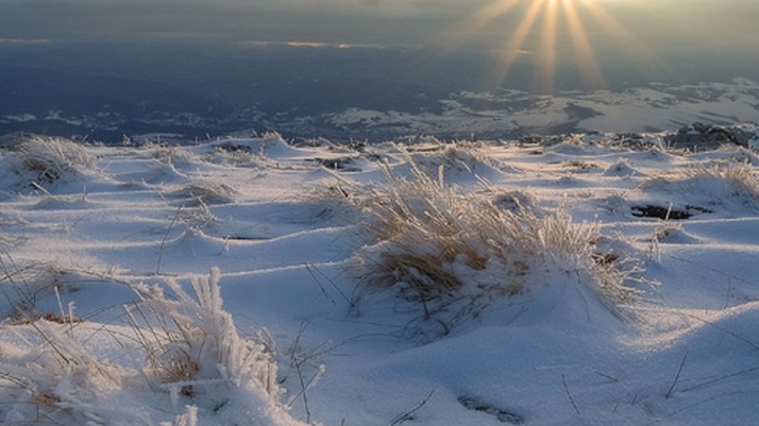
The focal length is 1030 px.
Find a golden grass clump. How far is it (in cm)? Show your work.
Location: (477, 251)
Edges: (364, 231), (630, 273)
Size in pixels = sqrt((630 - 364)**2 + (273 - 231)**2) = 269 px
Actual size ~ 64.7 cm
Distance from the camera = focal length * actual size / size in pixels = 1030 * 64.7 / 269 = 247.7 cm
